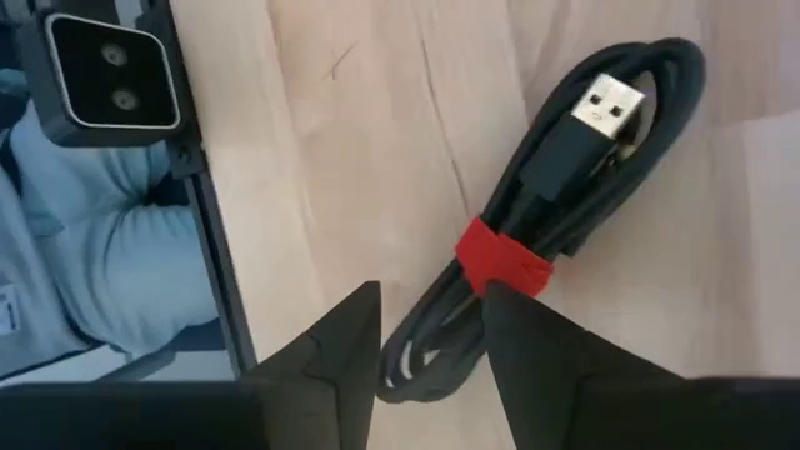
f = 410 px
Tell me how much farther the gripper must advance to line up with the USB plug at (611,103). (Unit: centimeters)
About 0.8 cm.

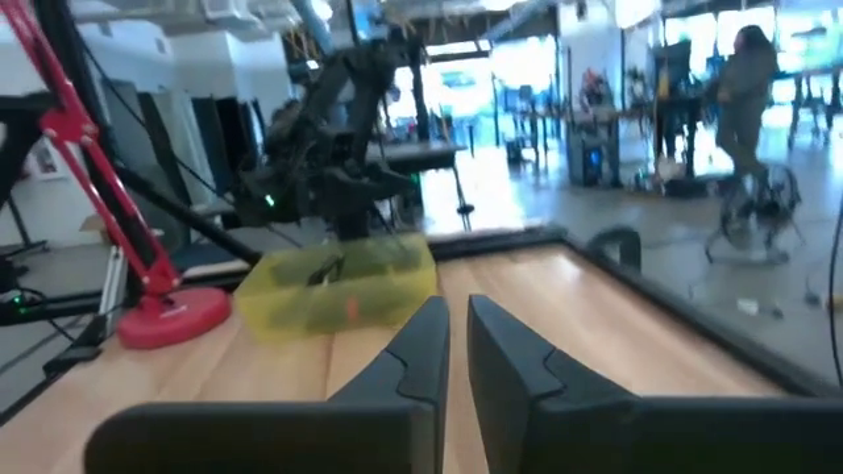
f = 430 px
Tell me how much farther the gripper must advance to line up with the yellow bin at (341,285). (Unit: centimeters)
About 37.8 cm.

